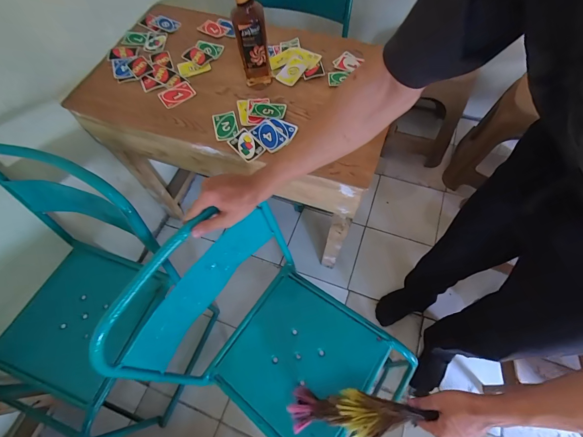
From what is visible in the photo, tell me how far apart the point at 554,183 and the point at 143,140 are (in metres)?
0.848

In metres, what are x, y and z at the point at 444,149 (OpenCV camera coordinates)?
(0.712, -0.322, 1.347)

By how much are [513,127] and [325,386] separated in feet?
3.472

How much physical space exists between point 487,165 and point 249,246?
109.5cm

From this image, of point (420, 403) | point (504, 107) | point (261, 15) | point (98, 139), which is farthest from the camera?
point (504, 107)

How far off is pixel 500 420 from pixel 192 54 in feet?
3.321

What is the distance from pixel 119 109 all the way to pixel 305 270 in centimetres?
84.7

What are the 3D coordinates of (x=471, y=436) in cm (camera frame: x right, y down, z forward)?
(28.7, 34.7, 46.1)

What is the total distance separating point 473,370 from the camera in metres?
1.033

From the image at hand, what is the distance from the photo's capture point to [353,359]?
69.1 centimetres

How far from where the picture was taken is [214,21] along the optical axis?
84.6 centimetres

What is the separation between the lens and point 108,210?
0.686 meters

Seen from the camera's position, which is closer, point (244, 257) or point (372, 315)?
point (244, 257)

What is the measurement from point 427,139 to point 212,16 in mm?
960

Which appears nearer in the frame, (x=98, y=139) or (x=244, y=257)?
(x=244, y=257)

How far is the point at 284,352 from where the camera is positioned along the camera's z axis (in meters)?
0.713

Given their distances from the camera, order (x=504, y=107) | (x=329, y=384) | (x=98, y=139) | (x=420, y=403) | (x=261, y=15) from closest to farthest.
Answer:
(x=420, y=403)
(x=261, y=15)
(x=329, y=384)
(x=98, y=139)
(x=504, y=107)

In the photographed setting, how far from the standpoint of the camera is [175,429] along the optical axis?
1034 millimetres

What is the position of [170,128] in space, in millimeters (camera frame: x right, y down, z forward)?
(-292, -216, 698)

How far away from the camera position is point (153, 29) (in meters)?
0.840

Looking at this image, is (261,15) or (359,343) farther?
(359,343)

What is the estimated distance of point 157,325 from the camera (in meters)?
0.514

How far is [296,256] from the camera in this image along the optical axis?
1.249 metres
